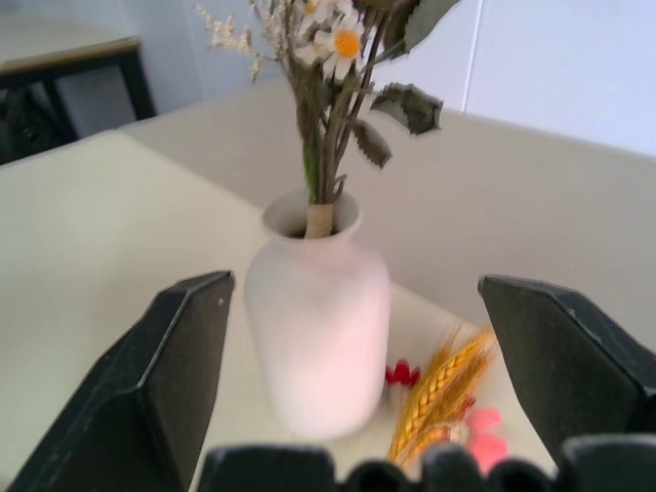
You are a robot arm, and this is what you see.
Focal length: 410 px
> Is it more than 4 centimetres from the camera to the surface at (558, 420)?
yes
> Between the surface at (339, 240) and the surface at (558, 420), what's the distance?
12.4 centimetres
> Could you estimate how far the surface at (518, 358) is from the camera?
8.8 centimetres
